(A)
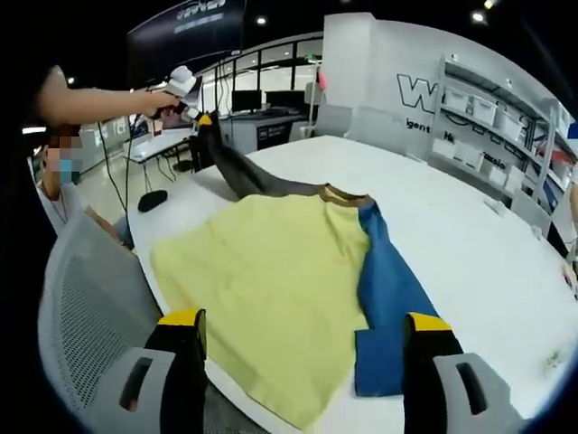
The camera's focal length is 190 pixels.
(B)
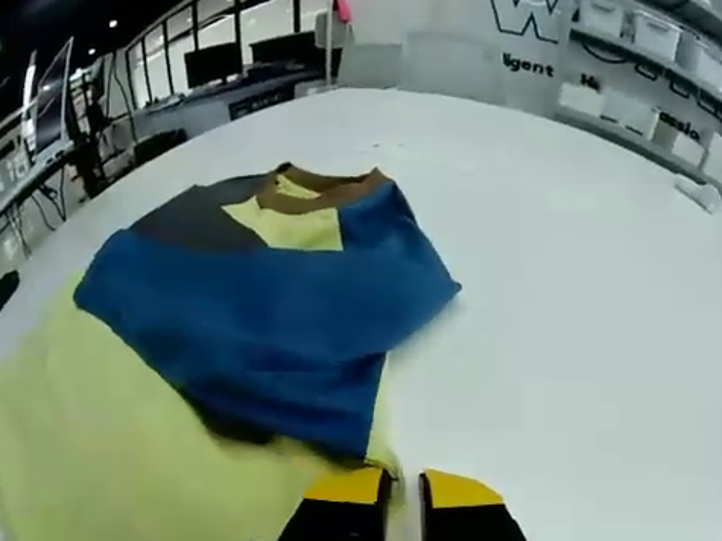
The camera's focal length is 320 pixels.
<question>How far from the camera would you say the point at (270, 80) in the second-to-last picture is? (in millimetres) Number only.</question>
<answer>3325</answer>
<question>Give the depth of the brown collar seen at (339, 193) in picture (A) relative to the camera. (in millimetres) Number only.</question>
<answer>447</answer>
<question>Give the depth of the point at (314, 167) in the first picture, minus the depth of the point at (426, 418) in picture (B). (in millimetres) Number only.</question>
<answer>505</answer>
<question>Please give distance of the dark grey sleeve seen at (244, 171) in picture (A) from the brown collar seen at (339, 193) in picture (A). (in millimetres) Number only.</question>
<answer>241</answer>
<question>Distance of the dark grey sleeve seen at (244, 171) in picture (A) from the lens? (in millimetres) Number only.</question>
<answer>452</answer>
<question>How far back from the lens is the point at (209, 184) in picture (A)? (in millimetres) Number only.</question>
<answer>511</answer>
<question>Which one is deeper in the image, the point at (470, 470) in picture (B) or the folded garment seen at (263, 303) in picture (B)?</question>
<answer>folded garment seen at (263, 303) in picture (B)</answer>
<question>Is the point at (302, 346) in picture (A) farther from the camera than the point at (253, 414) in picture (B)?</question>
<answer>yes</answer>
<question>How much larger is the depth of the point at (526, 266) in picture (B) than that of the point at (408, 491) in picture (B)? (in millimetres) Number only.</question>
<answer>105</answer>
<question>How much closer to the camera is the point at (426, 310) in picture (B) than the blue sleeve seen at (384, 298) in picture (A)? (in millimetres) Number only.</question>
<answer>67</answer>
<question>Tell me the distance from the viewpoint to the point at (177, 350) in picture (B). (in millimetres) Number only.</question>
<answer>148</answer>
